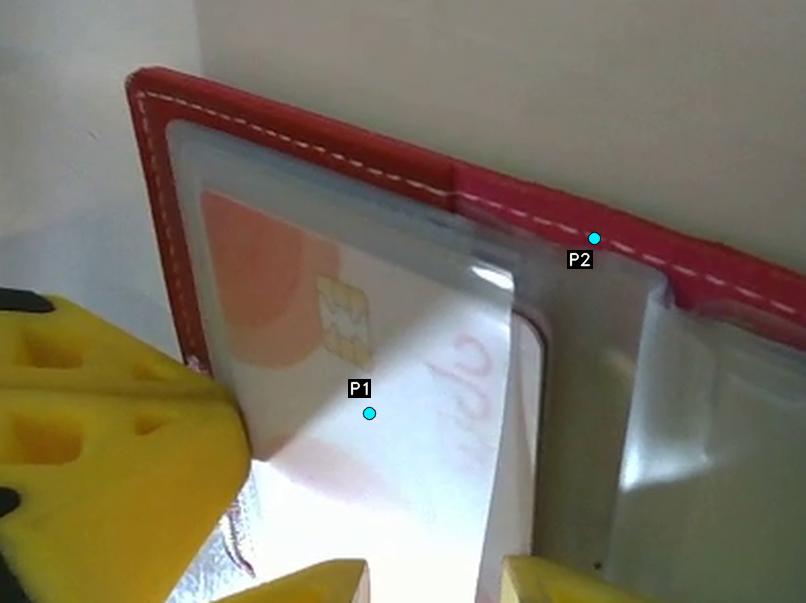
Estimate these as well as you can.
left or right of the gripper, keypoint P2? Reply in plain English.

right

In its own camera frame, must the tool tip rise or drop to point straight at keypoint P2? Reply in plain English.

Up, as the camera sees it.

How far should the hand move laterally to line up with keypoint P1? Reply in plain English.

That's 0.3 inches to the left.

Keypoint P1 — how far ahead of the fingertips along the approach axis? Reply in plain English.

Keypoint P1: 0.7 inches.

